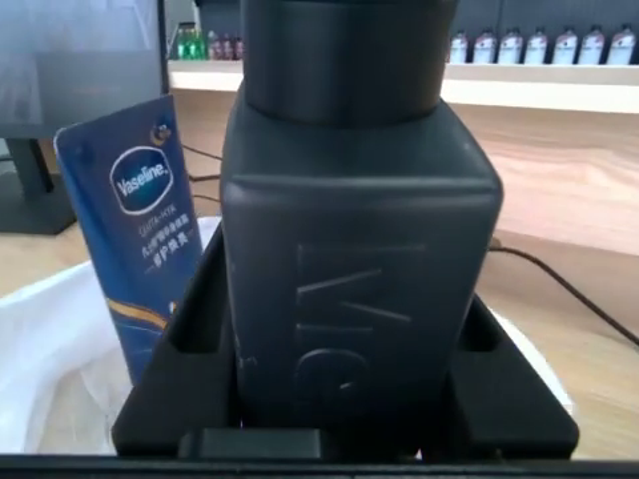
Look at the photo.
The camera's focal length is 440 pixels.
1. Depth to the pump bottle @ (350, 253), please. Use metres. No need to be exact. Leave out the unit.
0.06
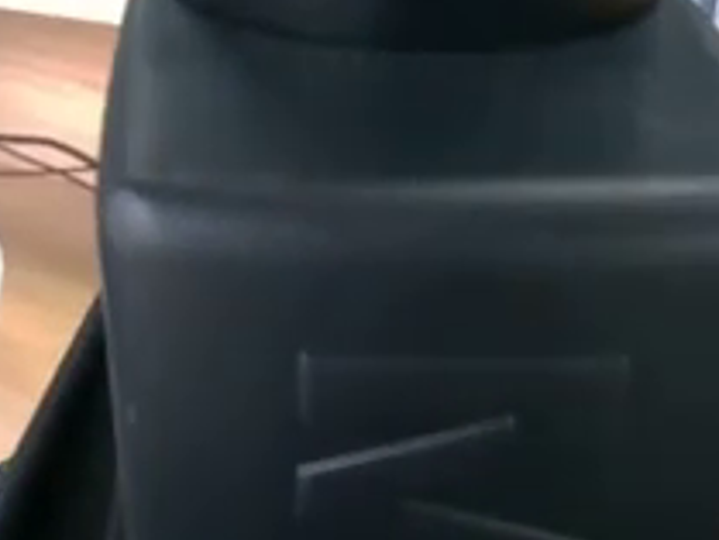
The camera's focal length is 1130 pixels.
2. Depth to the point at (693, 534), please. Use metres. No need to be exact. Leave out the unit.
0.07
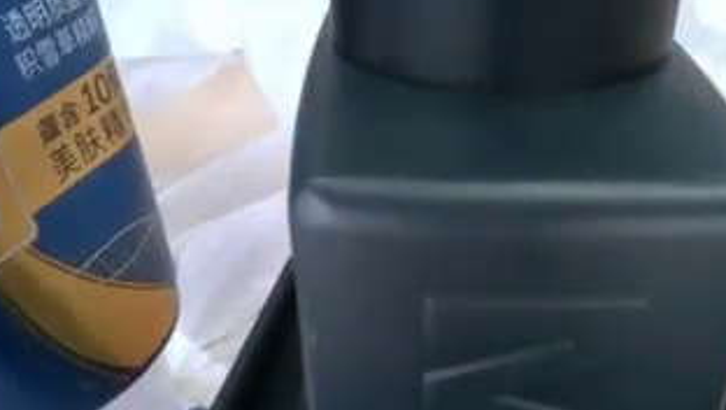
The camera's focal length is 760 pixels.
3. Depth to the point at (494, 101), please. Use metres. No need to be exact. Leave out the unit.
0.06
